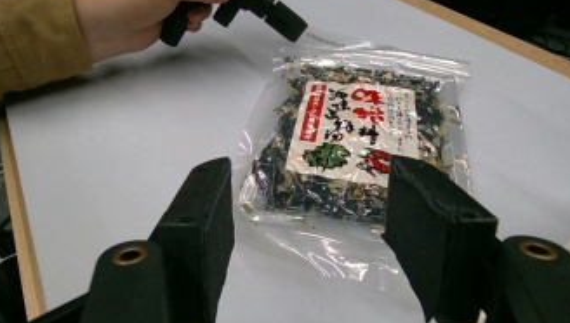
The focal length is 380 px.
the surface at <122, 188> to the surface at <120, 108> straight line	11 centimetres.
the surface at <273, 47> camera distance	44 centimetres.
line length the surface at <273, 47> to the surface at <348, 103>	15 centimetres.
distance from the surface at <214, 177> to the surface at <72, 235>	23 centimetres.
distance from camera to the surface at <214, 177>	8 centimetres.
nearer the camera, the surface at <73, 54> or the surface at <72, 235>	The surface at <72, 235>.
sensor-to-surface at <120, 108> distance	36 centimetres.
